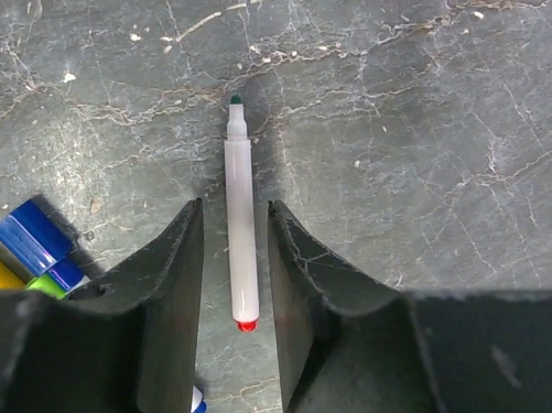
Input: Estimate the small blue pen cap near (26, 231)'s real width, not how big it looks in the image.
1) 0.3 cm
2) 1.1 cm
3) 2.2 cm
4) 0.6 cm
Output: 3
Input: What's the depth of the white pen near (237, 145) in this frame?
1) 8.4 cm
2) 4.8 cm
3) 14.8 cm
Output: 3
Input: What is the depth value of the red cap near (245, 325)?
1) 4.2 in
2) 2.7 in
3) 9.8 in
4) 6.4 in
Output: 4
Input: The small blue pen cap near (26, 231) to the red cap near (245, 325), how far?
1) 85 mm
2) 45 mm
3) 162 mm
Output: 1
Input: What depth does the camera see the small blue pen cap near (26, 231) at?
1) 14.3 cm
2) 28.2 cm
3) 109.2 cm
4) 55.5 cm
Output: 1
